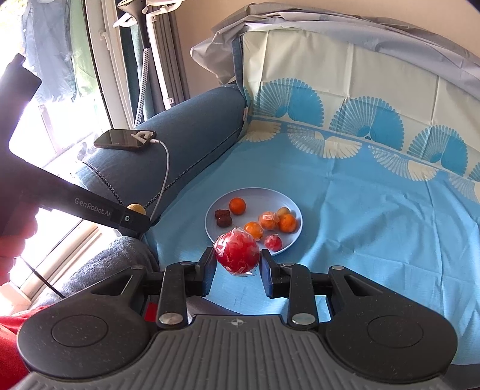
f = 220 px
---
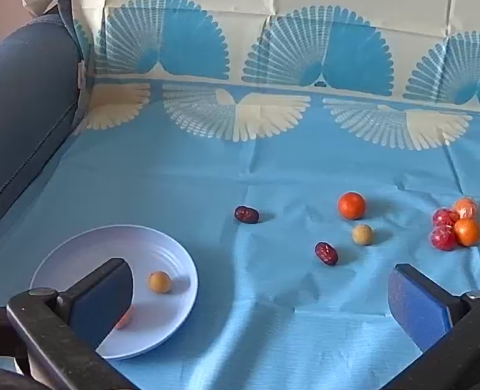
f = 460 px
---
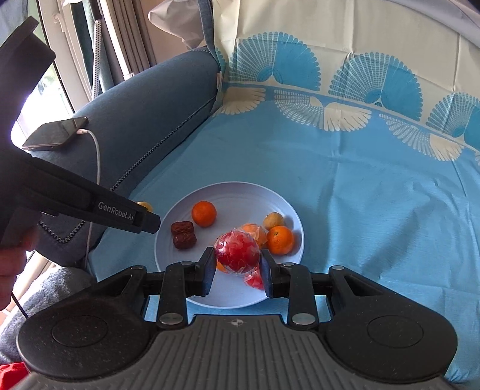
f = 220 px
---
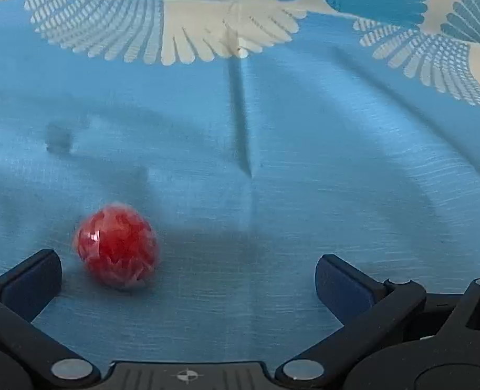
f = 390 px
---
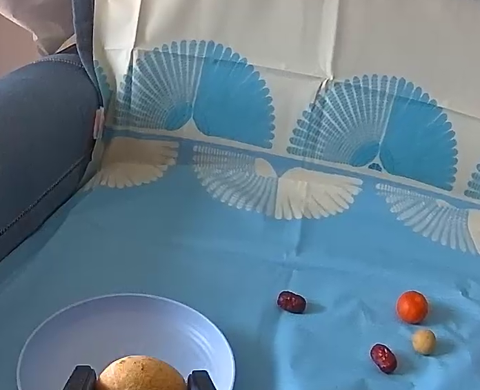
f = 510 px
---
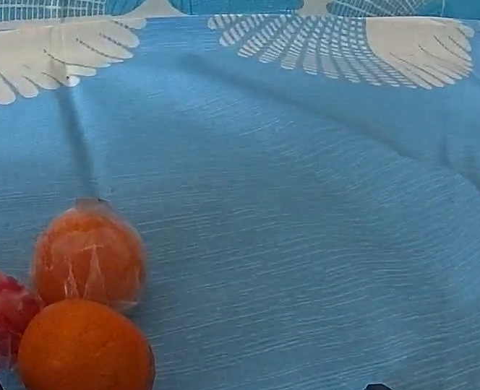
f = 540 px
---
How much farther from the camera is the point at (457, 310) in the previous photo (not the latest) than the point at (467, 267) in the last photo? 365 mm
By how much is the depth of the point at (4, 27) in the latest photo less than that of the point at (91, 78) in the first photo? 704 mm
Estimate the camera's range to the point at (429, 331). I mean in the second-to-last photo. 506 mm
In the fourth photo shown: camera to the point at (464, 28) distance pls 377 mm
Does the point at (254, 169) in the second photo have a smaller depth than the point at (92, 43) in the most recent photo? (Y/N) N
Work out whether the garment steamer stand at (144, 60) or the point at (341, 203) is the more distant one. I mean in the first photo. the garment steamer stand at (144, 60)
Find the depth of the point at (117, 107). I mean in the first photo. 1044 mm
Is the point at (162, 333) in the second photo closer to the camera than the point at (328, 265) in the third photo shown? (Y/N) N
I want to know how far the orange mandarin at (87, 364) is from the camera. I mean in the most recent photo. 121 mm
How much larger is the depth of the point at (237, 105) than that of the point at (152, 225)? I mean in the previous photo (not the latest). 128 mm
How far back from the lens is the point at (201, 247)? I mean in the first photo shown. 426 mm
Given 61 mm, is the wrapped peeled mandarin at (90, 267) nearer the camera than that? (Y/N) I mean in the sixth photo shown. N
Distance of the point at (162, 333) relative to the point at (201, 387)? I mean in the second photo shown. 75 mm
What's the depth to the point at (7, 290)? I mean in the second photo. 499 mm
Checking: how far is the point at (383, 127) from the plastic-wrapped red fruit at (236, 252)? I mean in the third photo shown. 526 mm
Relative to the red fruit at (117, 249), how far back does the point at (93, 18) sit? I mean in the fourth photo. 162 mm
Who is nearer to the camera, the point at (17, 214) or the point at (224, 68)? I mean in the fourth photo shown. the point at (17, 214)
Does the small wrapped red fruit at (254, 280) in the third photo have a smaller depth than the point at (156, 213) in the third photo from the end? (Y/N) N
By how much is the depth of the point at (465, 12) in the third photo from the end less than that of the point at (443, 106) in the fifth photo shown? 385 mm
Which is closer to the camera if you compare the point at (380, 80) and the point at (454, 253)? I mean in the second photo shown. the point at (454, 253)
